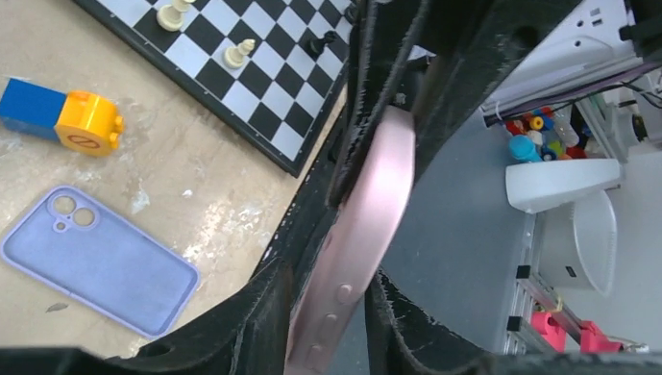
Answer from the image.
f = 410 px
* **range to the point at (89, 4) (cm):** 38.9
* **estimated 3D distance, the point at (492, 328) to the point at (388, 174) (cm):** 72.9
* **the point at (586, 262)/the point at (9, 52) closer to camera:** point at (9, 52)
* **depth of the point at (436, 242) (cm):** 67.1
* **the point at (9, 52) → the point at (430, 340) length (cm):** 43.1
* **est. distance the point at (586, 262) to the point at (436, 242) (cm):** 72.6
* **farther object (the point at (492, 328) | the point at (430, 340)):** point at (492, 328)
